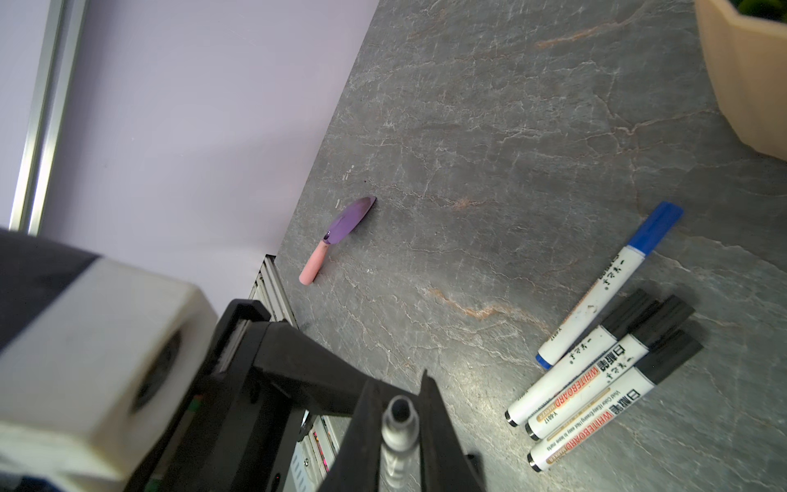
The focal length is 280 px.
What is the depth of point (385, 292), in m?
0.374
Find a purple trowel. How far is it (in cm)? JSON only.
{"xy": [351, 216], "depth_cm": 43.2}
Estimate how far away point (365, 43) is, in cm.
55.4
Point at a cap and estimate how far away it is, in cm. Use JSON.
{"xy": [668, 212], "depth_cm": 18.2}
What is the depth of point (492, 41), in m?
0.326
